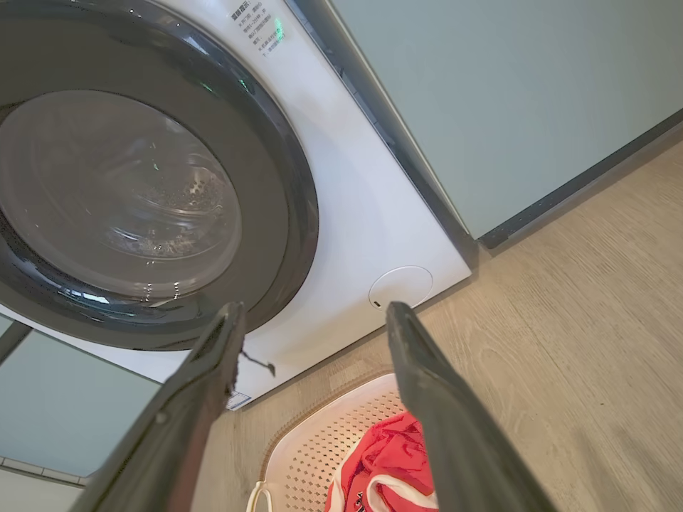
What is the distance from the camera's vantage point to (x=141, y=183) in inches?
16.99

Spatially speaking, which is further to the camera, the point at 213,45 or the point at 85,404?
the point at 85,404

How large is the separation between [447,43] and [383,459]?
0.532m

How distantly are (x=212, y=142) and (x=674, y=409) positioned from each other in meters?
0.594

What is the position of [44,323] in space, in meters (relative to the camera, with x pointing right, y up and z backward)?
(-0.444, -0.102, -0.482)

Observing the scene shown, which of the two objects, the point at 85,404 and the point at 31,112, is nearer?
the point at 31,112

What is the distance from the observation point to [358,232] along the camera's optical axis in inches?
20.55

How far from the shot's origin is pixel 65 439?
774 mm

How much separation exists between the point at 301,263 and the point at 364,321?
22.4 centimetres

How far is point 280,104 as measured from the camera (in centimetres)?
39.1

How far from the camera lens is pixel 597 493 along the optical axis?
0.403 meters

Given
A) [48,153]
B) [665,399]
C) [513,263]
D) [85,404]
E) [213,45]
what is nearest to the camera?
[213,45]

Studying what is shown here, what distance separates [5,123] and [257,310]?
37.5cm

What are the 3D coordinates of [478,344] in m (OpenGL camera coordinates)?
(0.217, -0.141, -0.580)

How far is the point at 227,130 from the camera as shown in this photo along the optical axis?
1.188 ft

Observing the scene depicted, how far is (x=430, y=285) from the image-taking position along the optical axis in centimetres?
62.3

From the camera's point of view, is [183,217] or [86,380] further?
[86,380]

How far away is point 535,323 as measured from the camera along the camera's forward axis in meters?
0.549

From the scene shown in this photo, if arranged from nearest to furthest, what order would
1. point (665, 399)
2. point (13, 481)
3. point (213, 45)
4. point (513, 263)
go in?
point (213, 45)
point (665, 399)
point (513, 263)
point (13, 481)

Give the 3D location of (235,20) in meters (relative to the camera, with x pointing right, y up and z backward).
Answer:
(-0.104, 0.233, -0.334)

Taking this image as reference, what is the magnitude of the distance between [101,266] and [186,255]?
13.0 centimetres

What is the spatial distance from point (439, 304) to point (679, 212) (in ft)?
1.201

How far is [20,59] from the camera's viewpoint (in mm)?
287
